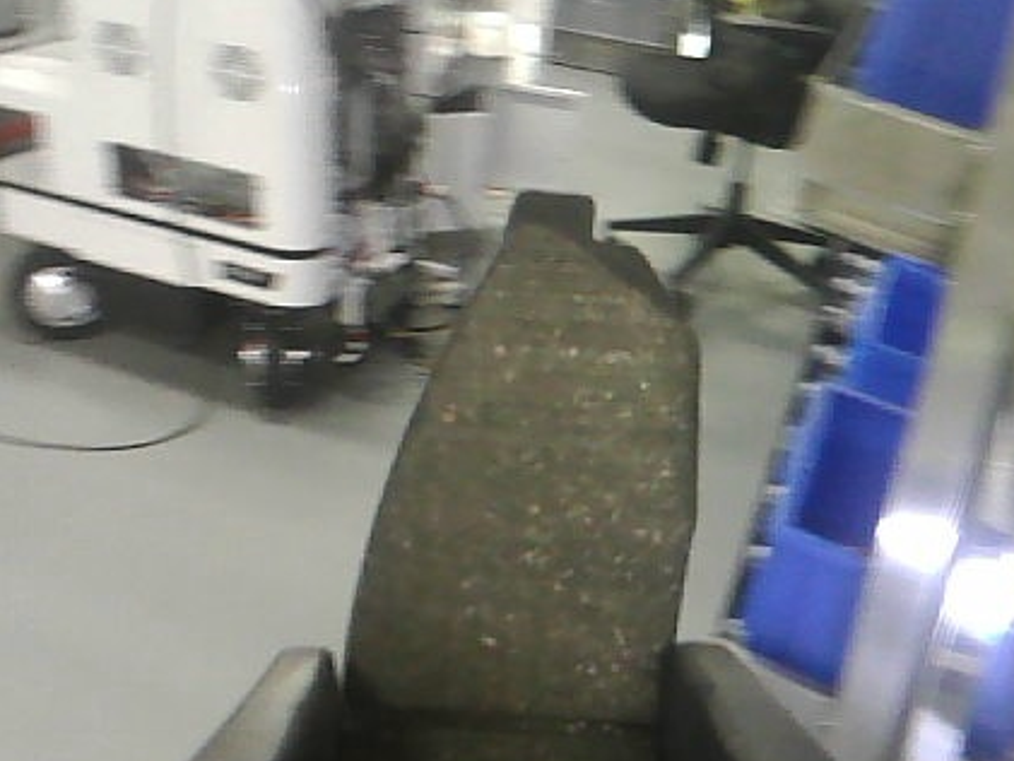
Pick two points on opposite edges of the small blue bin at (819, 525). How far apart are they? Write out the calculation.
Actual span: about 28.5 cm
Edge pixels: (783, 663), (855, 394)
Apparent span = sqrt((855 - 783)^2 + (663 - 394)^2) = 278 px
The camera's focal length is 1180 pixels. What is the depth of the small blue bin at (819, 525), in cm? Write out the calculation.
Depth = focal length * actual span / apparent span = 1180 * 28.5 / 278 = 121.0 cm
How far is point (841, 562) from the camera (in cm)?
109.4
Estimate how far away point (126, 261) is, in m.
2.250
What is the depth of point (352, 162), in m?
2.194
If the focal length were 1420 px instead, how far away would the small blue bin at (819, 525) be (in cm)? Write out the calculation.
Depth = focal length * actual span / apparent span = 1420 * 28.5 / 278 = 145.6 cm
